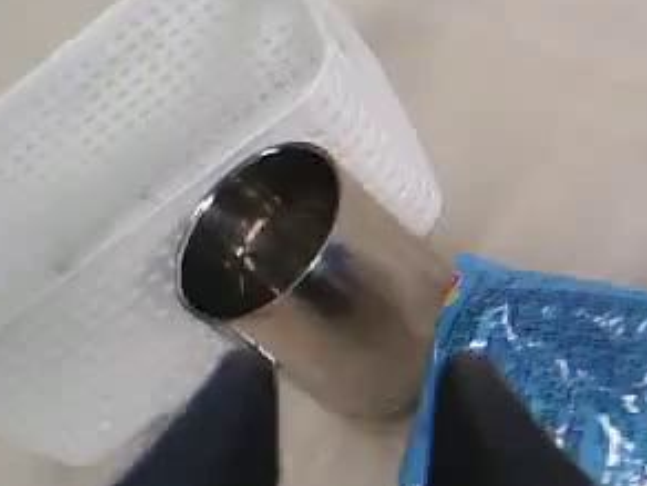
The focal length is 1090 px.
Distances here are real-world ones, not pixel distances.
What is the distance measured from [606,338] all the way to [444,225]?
14.2cm

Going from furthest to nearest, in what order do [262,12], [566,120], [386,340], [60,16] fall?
[60,16] → [262,12] → [566,120] → [386,340]

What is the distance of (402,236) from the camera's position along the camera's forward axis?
357 millimetres

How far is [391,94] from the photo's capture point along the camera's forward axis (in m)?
0.447

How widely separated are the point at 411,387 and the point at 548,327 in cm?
9.3

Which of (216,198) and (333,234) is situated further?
(216,198)

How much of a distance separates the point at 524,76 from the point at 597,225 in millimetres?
86

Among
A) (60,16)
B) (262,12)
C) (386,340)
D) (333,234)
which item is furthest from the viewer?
(60,16)

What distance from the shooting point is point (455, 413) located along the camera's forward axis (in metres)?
0.108

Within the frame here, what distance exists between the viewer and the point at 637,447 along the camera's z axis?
260 millimetres

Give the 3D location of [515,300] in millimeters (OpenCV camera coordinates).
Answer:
(53, 16, 304)

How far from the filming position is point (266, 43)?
0.507 meters

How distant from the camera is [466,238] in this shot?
1.329 feet

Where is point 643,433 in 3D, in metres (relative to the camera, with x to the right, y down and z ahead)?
(0.075, 0.044, 0.260)

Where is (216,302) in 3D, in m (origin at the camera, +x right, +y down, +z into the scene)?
(-0.038, 0.021, 0.385)

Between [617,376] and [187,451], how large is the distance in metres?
0.196

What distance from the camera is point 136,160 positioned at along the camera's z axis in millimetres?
532

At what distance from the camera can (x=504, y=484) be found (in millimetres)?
91

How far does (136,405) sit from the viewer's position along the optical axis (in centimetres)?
45.1

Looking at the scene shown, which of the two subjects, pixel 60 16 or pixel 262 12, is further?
pixel 60 16

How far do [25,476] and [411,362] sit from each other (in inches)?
8.22

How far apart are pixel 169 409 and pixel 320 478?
9.5 cm

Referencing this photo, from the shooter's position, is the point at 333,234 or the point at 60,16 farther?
the point at 60,16
